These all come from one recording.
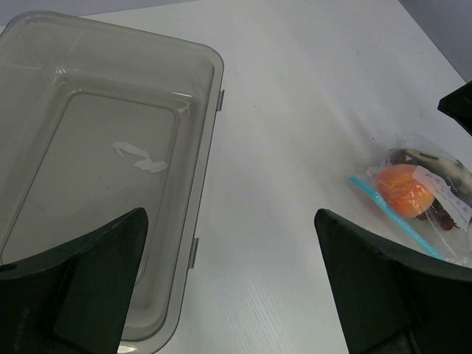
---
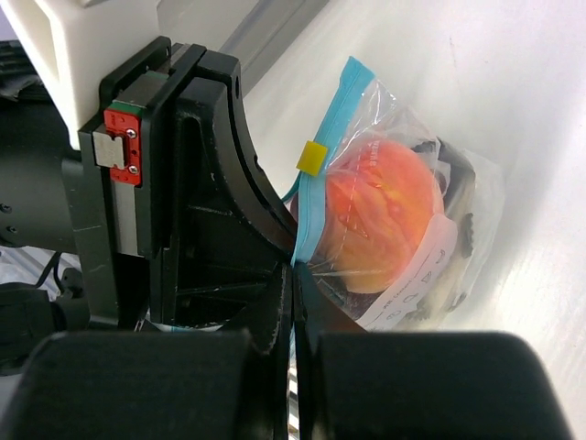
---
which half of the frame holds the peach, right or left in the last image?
Right
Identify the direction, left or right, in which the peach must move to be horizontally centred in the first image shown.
Left
